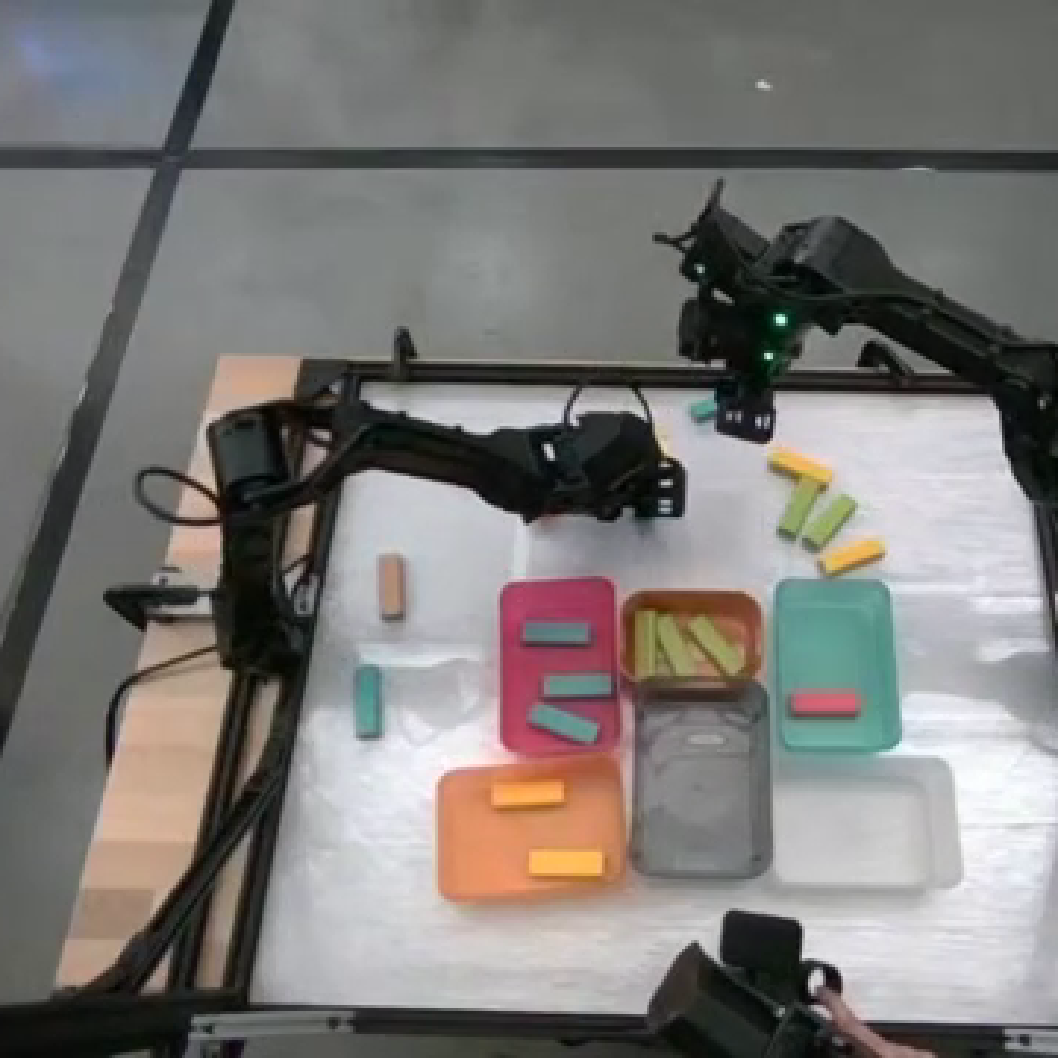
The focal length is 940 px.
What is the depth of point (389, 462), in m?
0.77
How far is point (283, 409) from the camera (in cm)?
75.3
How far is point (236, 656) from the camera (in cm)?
93.8
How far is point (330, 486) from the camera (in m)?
0.75
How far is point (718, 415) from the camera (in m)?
0.89
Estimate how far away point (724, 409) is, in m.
0.89
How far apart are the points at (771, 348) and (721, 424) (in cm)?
8.5
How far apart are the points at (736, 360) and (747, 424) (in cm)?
6.3
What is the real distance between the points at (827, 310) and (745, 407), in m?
0.15
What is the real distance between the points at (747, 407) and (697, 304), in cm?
10.9
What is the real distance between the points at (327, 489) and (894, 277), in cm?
48.5
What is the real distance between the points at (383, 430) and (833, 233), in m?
0.40
